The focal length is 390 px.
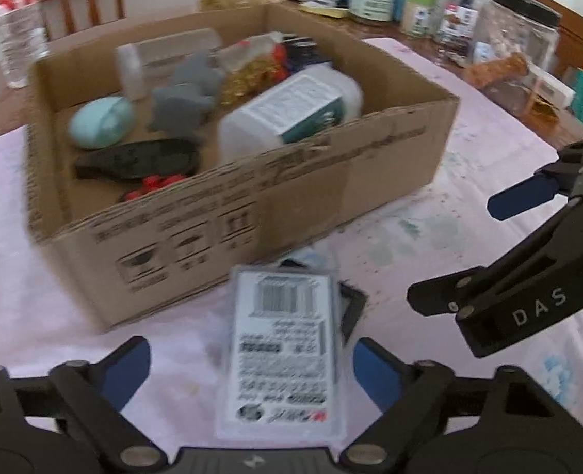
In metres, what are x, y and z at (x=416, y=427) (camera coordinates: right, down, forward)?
(0.026, 0.038, 0.068)

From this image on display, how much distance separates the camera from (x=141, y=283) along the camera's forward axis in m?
0.168

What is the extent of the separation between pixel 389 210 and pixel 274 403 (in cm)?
15.6

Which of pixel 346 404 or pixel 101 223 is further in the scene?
pixel 346 404

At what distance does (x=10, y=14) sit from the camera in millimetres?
293

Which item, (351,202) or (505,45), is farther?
(505,45)

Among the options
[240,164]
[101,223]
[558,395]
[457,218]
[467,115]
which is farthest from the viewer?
[467,115]

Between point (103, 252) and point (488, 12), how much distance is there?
1.499ft

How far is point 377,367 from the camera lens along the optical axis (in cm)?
11.4

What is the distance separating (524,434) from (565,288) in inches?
2.56

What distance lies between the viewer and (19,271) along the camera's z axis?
0.639ft

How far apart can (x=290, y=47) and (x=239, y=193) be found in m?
0.175

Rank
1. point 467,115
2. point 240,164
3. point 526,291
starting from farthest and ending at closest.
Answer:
1. point 467,115
2. point 240,164
3. point 526,291

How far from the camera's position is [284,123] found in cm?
18.5

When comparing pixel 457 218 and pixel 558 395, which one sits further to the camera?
pixel 457 218

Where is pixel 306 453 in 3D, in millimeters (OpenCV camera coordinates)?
(3, 37, 60)

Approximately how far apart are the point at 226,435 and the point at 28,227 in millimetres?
116

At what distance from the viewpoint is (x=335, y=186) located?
0.204 m

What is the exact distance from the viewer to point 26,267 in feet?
0.651

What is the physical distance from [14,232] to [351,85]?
0.241m

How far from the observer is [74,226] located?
127mm

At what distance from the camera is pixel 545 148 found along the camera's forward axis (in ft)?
1.142

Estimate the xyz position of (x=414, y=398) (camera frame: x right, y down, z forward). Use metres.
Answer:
(0.029, 0.036, 0.079)
